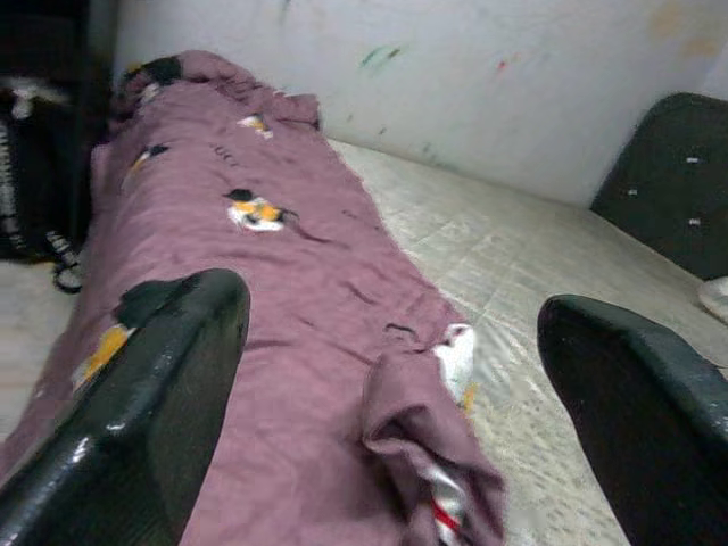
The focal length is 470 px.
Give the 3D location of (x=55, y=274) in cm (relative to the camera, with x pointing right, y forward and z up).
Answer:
(-72.8, 107.3, -0.6)

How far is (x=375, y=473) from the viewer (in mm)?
366

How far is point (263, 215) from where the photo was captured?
0.756 metres

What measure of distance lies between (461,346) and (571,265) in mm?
824

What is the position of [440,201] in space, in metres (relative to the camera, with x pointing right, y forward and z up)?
(0.206, 1.300, 0.198)

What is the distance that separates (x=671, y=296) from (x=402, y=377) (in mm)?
1274

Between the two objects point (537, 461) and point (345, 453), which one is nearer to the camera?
point (345, 453)

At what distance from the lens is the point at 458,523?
0.306 meters

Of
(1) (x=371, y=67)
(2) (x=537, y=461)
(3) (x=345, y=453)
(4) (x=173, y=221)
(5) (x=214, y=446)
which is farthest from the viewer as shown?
(1) (x=371, y=67)

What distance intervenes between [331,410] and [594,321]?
37.8cm

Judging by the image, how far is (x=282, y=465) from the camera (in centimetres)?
35.4

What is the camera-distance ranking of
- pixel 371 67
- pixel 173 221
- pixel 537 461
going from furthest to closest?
pixel 371 67, pixel 173 221, pixel 537 461

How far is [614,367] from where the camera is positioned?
75mm

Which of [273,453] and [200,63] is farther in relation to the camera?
[200,63]

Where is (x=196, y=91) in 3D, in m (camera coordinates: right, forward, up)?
(-0.435, 1.170, 0.459)

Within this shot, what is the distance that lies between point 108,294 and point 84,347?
65 mm

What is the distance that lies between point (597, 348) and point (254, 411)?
363 millimetres

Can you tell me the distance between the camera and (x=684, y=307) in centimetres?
124.3

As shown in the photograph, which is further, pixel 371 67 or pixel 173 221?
pixel 371 67

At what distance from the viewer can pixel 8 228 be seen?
3.239 feet

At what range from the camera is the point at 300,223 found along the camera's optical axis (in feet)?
2.517

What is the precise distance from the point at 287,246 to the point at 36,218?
2.335ft

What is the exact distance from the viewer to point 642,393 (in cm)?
6.8
